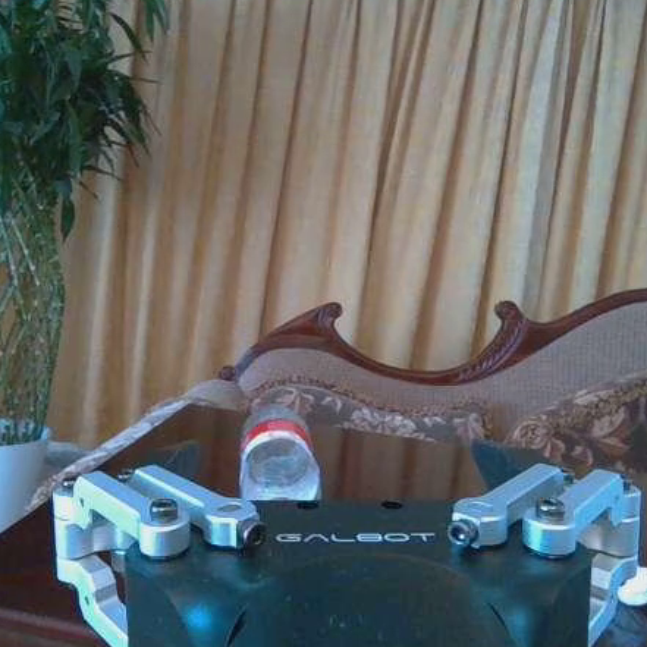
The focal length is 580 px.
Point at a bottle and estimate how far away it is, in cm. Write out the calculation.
Pixel: (280, 470)
Edges: (241, 452), (311, 452)
Apparent span = 311 - 241 = 70 px
Physical span ≈ 5.5 cm
Distance = focal length * physical span / apparent span = 580 * 5.5 / 70 = 45.6 cm
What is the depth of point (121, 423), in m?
2.505
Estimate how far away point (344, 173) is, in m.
2.377
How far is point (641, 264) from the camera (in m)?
2.306
